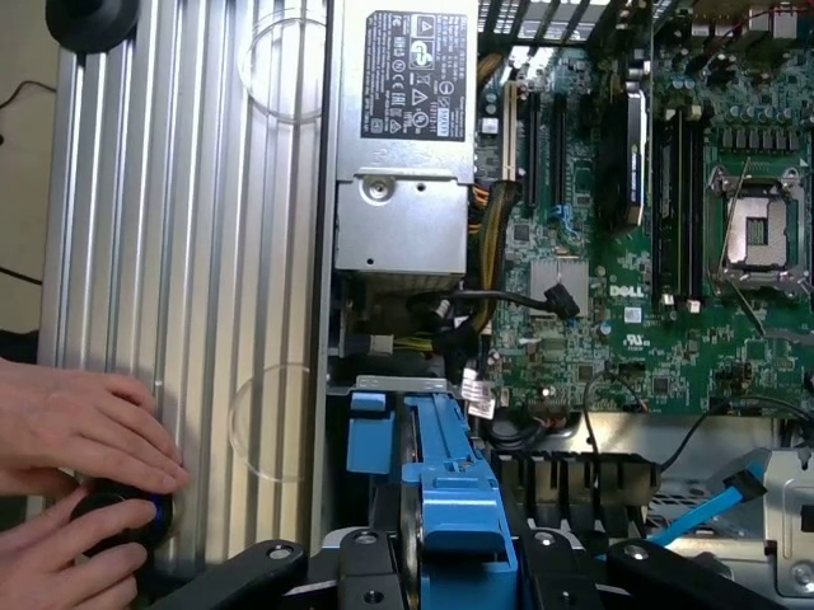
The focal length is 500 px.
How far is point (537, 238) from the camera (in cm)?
38.9
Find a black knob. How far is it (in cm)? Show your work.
Position in the image: (89, 26)
Edge pixels: (47, 26), (134, 26)
Size in pixels = 134 − 47 = 87 px
Real size ≈ 6.9 cm
Distance from the camera = focal length × real size / size in pixels = 500 × 6.9 / 87 = 39.7 cm
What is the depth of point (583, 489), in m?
0.306
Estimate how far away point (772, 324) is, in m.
0.386
